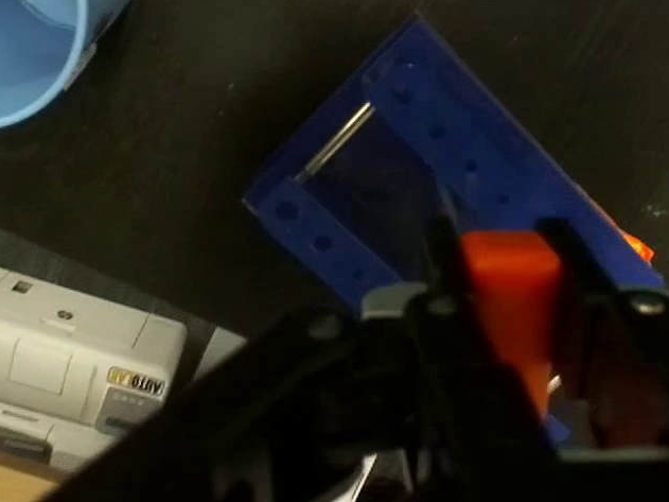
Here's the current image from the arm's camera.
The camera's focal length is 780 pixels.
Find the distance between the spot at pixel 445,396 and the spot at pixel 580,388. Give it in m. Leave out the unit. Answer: 0.050
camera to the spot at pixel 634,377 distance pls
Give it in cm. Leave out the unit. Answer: 10.9
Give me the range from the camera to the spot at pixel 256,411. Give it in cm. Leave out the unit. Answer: 10.4
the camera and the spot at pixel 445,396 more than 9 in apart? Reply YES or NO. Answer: NO
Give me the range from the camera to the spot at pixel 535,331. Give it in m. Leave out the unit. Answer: 0.148
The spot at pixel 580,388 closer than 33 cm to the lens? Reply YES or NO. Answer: YES
